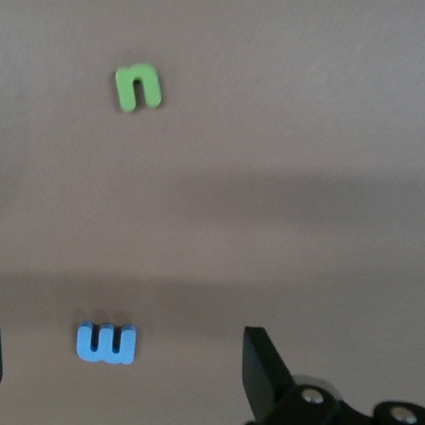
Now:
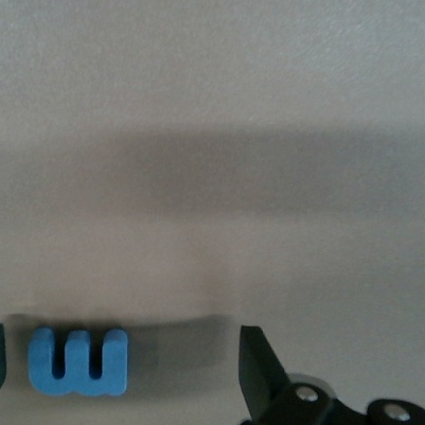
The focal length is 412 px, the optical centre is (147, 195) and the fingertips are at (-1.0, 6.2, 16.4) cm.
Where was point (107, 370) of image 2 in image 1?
[123, 347]
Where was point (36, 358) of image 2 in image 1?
[82, 336]
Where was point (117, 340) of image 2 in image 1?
[130, 330]
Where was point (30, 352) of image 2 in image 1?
[78, 332]
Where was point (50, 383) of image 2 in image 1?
[88, 353]
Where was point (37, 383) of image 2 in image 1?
[81, 352]
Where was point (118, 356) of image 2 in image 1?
[130, 340]
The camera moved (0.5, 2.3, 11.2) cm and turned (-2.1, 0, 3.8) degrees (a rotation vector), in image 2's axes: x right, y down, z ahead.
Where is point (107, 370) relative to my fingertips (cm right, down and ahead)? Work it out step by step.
Match in image 1: (123, 347)
Lens distortion: small
Corrected for the turn = (123, 347) rotated by (2.1, 0, -3.8) degrees = (133, 331)
Parallax in y = 331 - 370 = -39 px
Pixels from centre = 331 - 195 = 136 px
Depth = (focal length * move down - pixels from centre * move ahead) / parallax = (412 * 2.3 - 136 * 11.2) / (-39) = (947.6 - 1523.2) / (-39) = -575.6 / (-39) = 14.8 cm
Right of the camera = (x - centre x) * depth / focal length = (107 - 147) * 14.8 / 412 = -1.4 cm
Down from the camera = (y - centre y) * depth / focal length = (370 - 195) * 14.8 / 412 = 6.3 cm
From the fingertips = (right, down, depth) - fingertips = (-1.4, 6.3, 14.8) - (-1.0, 6.2, 16.4) = (-0.4, 0.1, -1.6) cm
Between the fingers? yes
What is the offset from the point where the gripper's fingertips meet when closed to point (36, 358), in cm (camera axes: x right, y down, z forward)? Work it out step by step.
Match in image 1: (82, 336)
Lens distortion: small
Corrected for the turn = (82, 336) rotated by (2.1, 0, -3.8) degrees = (92, 323)
Parallax in x = 92 - 36 = 56 px
Pixels from centre = 92 - 147 = -55 px
Depth = (focal length * move right - pixels from centre * move ahead) / parallax = (412 * 0.5 - (-55) * 11.2) / 56 = (206 - (-616)) / 56 = 822 / 56 = 14.7 cm
Right of the camera = (x - centre x) * depth / focal length = (36 - 147) * 14.7 / 412 = -4.0 cm
Down from the camera = (y - centre y) * depth / focal length = (358 - 195) * 14.7 / 412 = 5.8 cm
From the fingertips = (right, down, depth) - fingertips = (-4.0, 5.8, 14.7) - (-1.0, 6.2, 16.4) = (-3.0, -0.4, -1.7) cm
Between the fingers? maybe
